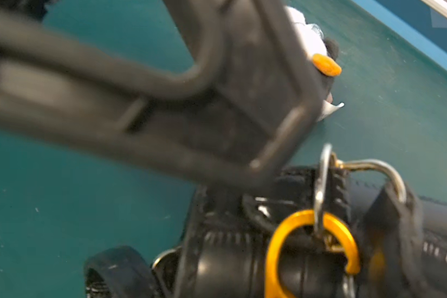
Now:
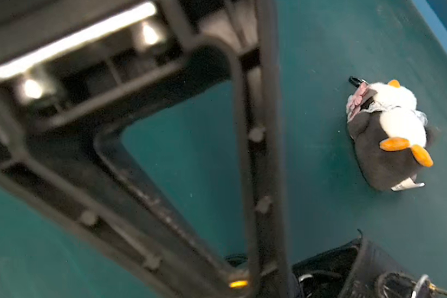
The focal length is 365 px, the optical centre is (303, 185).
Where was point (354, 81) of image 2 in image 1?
hidden
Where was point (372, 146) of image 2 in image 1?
hidden
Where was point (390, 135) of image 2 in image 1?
hidden
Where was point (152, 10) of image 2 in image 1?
moved
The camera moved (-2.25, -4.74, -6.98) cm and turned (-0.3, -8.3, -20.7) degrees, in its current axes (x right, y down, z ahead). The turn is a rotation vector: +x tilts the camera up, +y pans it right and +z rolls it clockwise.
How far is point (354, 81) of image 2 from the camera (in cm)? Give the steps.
Same point in image 1: hidden, so can't triangulate
Estimated depth ≈ 49.3 cm
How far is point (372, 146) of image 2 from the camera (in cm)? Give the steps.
Same point in image 1: hidden, so can't triangulate
Estimated depth ≈ 38.4 cm
